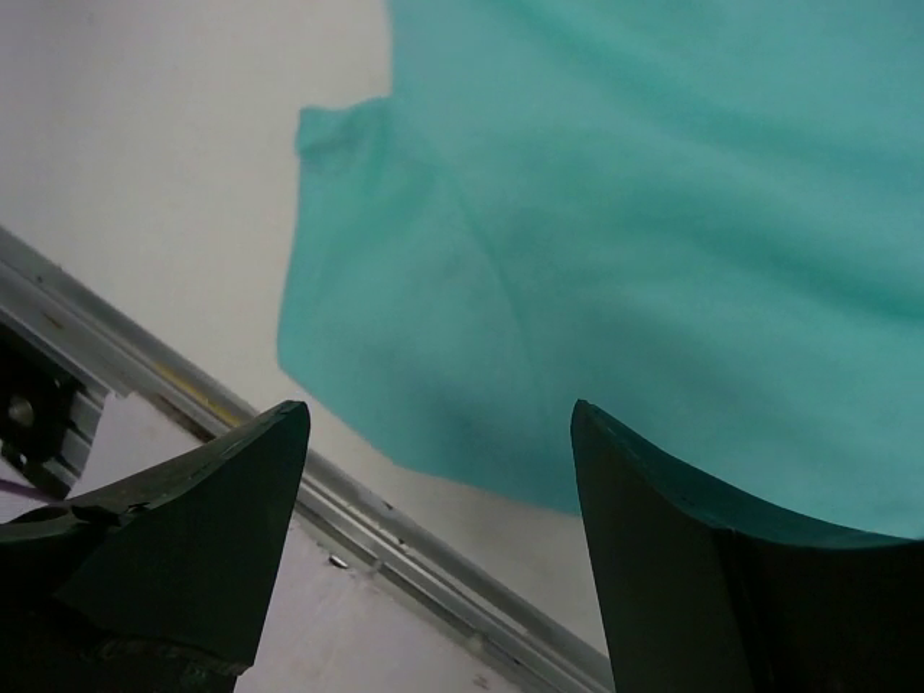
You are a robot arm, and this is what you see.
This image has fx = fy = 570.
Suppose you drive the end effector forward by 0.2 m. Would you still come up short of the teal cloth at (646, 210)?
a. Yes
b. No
b
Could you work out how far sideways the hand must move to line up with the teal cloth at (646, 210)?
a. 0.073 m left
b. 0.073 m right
b
